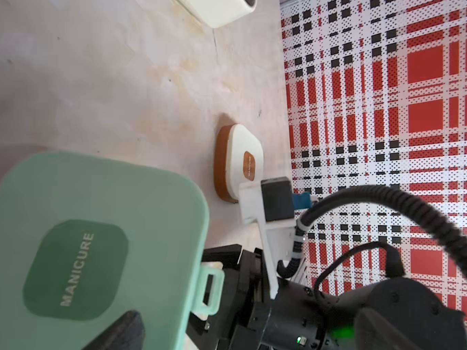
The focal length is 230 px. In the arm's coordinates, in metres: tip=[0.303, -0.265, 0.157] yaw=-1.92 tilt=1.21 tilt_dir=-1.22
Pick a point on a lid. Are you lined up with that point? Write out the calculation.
Lid: pixel (58, 255)
Spot straight below the gripper: (63, 289)
Error right in the picture: about -0.036 m
Error up in the picture: about 0.025 m
Picture right, in the arm's axes = (cos(yaw), sin(yaw)) = (cos(-1.92), sin(-1.92)) = (-0.342, -0.940)
Picture up, in the arm's axes = (-sin(yaw), cos(yaw)) = (0.940, -0.342)
Move = error right * picture right + error up * picture up = -0.036 * (-0.342, -0.940) + 0.025 * (0.940, -0.342) = (0.036, 0.025) m
Target = tip + move = (0.303, -0.265) + (0.036, 0.025) = (0.339, -0.240) m
Length of the move = sqrt(0.036^2 + 0.025^2) = 0.044 m
Lined up (within 0.02 m)? 0.044 >= 0.02, so no
